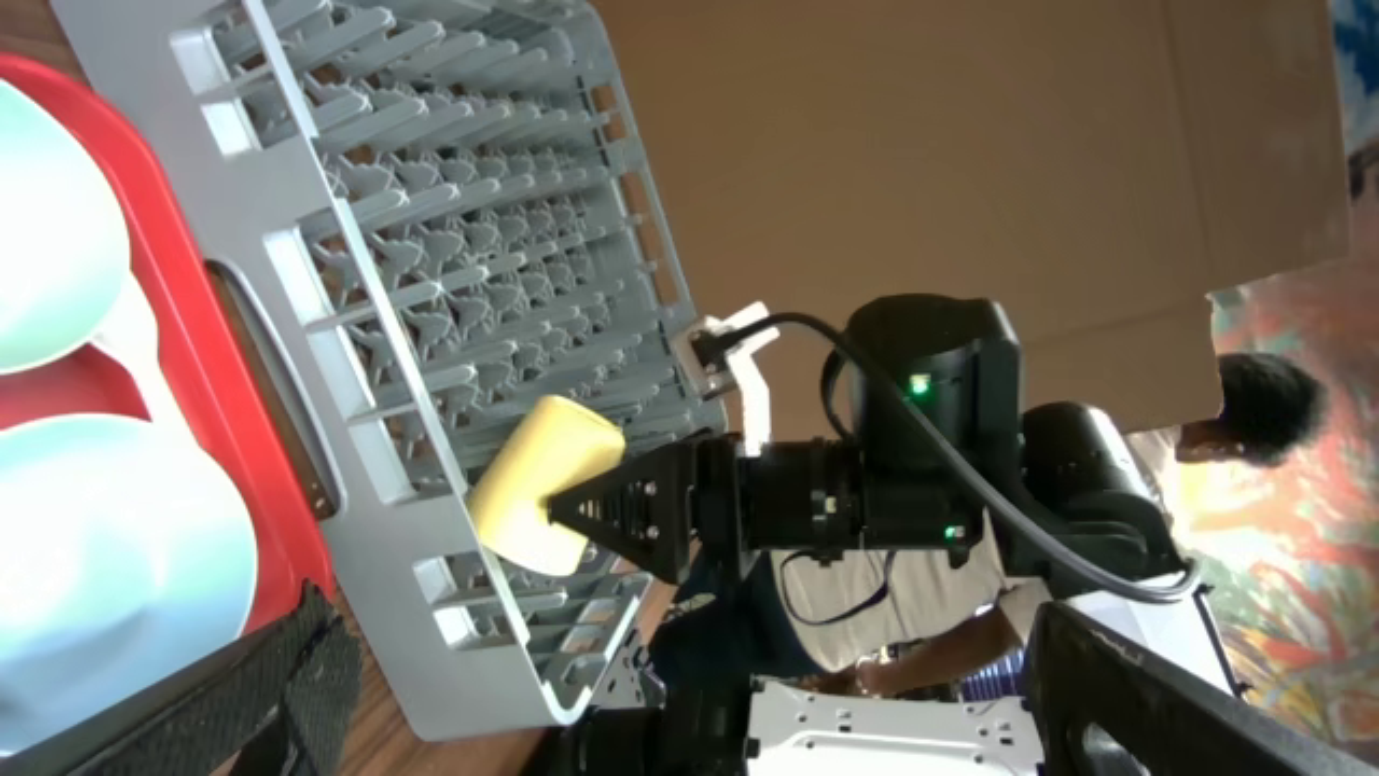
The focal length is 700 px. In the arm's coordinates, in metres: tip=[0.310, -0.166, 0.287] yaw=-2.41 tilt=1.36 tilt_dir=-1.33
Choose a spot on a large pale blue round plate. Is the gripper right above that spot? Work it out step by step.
Large pale blue round plate: at (126, 529)
Spot straight below the gripper: left of the image
Offset right in the image ≈ 0.063 m
Offset up in the image ≈ 0.087 m
Image right, in the arm's axes = (cos(yaw), sin(yaw)) = (cos(-2.41), sin(-2.41)) = (-0.744, -0.668)
Image up, in the arm's axes = (-sin(yaw), cos(yaw)) = (0.668, -0.744)
Move = offset right × image right + offset up × image up = 0.063 × (-0.744, -0.668) + 0.087 × (0.668, -0.744) = (0.011, -0.107) m
Target = tip + move = (0.310, -0.166) + (0.011, -0.107) = (0.321, -0.273) m
Length of the move = √(0.011² + (-0.107)²) = 0.108 m
Lined up (within 0.02 m)? 0.108 ≥ 0.02, so no
